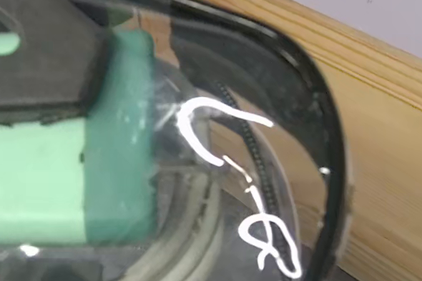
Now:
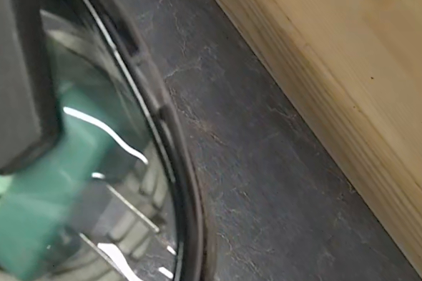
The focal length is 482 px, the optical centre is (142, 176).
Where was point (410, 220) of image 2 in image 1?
[394, 275]
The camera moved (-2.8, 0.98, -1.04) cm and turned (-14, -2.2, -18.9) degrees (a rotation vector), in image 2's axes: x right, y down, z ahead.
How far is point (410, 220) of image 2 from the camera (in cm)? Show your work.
Match in image 1: (394, 275)
Lens distortion: small, but non-square pixels can throw off triangulation
Estimated depth ≈ 41.6 cm
